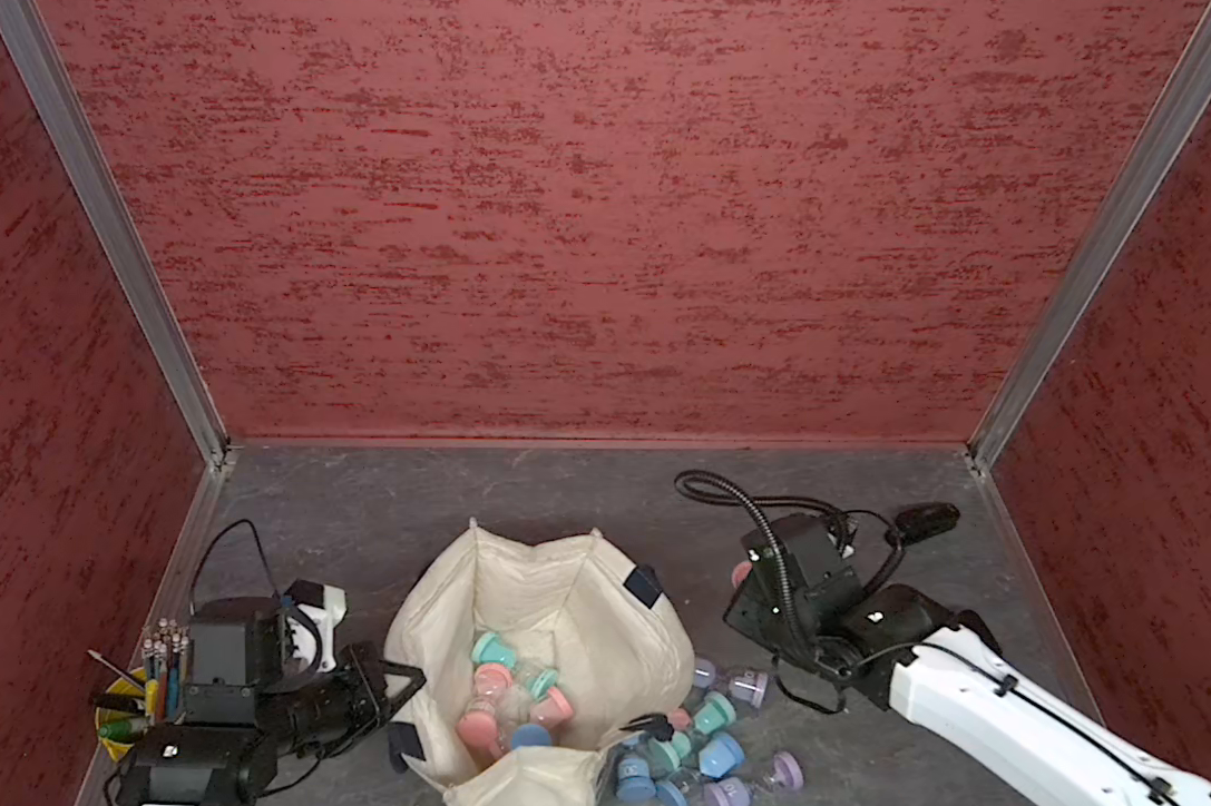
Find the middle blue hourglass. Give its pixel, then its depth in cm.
(722, 755), 89.4 cm
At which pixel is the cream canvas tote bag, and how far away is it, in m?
(572, 602), 0.965 m
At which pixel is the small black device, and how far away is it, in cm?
(915, 523), 109.8 cm
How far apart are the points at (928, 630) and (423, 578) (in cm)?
45.2
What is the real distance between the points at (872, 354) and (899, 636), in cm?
67.2
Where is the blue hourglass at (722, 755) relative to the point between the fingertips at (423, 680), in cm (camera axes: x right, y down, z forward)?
30.8, 11.0, 13.5
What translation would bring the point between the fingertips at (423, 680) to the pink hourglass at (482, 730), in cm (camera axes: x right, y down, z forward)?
4.4, 7.6, 11.2
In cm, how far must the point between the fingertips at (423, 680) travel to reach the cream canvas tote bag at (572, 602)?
25.5
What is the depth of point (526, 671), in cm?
96.5
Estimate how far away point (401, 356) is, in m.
1.142
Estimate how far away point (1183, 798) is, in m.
0.442
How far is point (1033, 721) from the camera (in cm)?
50.4
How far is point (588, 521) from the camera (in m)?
1.137
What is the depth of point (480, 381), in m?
1.173
